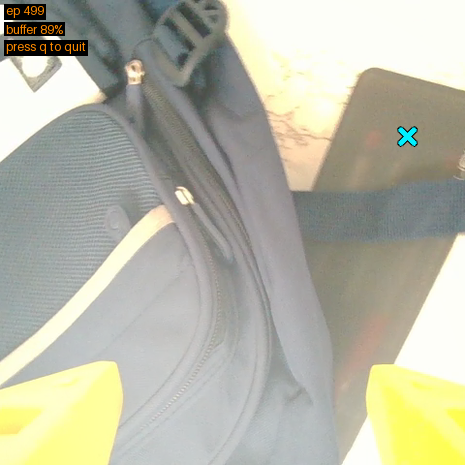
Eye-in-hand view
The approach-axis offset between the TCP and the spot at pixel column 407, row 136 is 12.6 cm.
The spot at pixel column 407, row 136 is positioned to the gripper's right.
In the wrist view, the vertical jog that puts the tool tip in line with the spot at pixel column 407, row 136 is 3.3 cm up.
